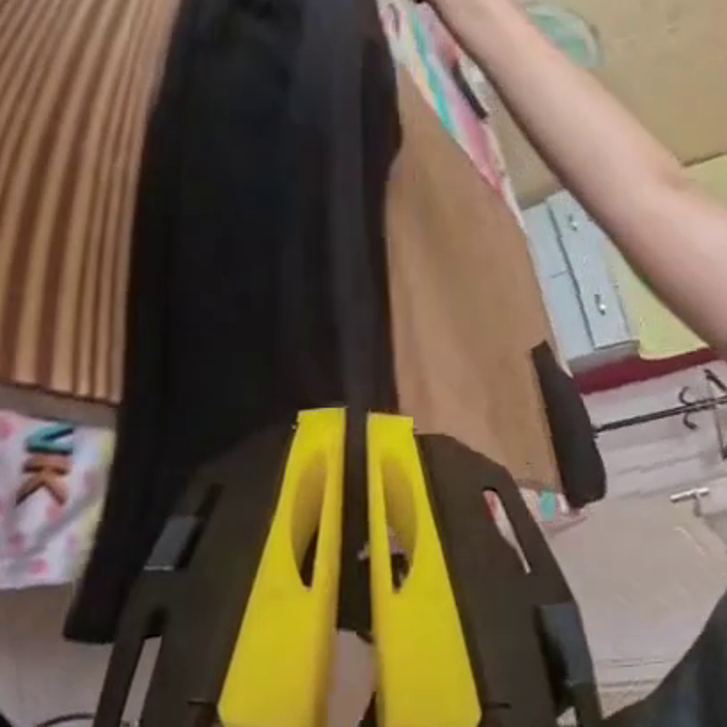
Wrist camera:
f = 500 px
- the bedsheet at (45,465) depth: 22.2 cm.
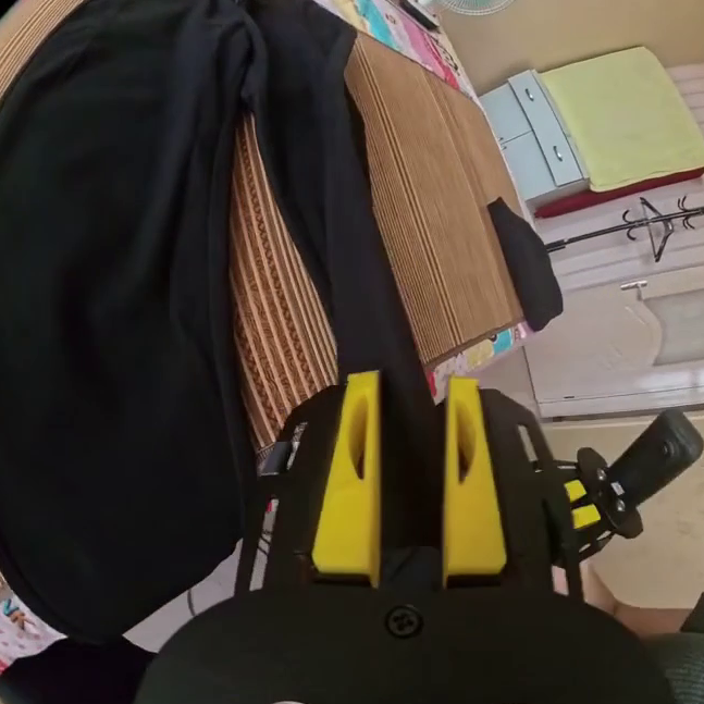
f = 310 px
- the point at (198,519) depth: 23.8 cm.
